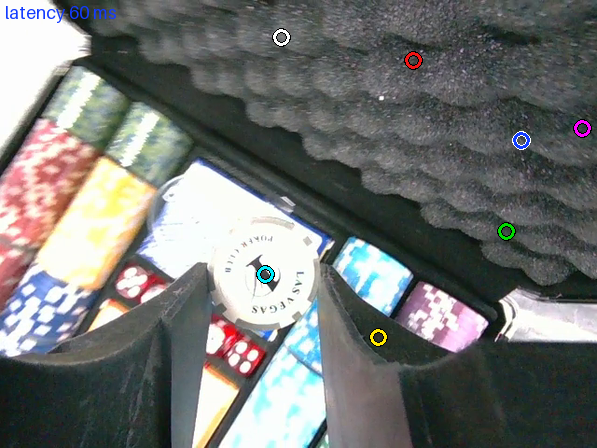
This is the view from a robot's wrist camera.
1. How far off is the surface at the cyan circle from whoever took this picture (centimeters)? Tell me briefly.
I'd estimate 13.8 centimetres.
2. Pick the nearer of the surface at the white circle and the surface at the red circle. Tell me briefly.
The surface at the red circle is nearer.
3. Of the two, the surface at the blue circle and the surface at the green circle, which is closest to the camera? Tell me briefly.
The closer one is the surface at the blue circle.
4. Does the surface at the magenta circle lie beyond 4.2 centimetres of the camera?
yes
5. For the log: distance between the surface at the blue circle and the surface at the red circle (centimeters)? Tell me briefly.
3.9 centimetres or so.
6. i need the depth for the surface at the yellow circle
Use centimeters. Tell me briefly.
8.1 centimetres or so.
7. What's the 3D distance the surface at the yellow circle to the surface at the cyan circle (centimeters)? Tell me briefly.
Approximately 6.3 centimetres.
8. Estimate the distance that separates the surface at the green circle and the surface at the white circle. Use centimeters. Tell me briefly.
Looks like 12.7 centimetres.
